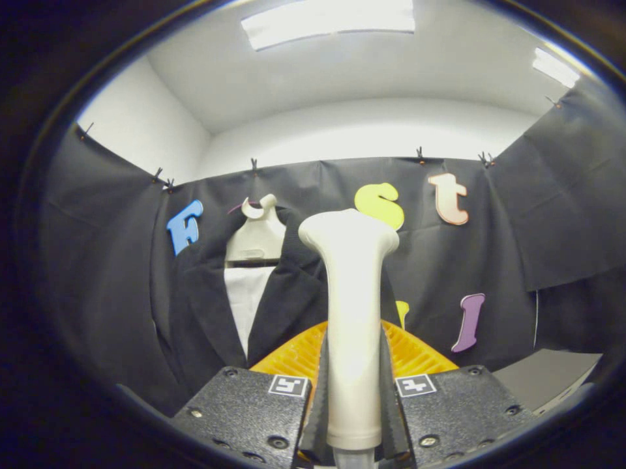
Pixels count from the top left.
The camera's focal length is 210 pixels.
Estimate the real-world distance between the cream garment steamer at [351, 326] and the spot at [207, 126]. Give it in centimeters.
around 285.0 cm

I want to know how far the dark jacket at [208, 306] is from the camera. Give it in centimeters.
around 29.0 cm

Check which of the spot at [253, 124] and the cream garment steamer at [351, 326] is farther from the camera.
the spot at [253, 124]

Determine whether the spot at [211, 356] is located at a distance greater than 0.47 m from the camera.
no

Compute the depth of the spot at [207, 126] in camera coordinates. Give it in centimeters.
around 201.7 cm

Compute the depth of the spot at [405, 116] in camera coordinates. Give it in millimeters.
around 1431 mm

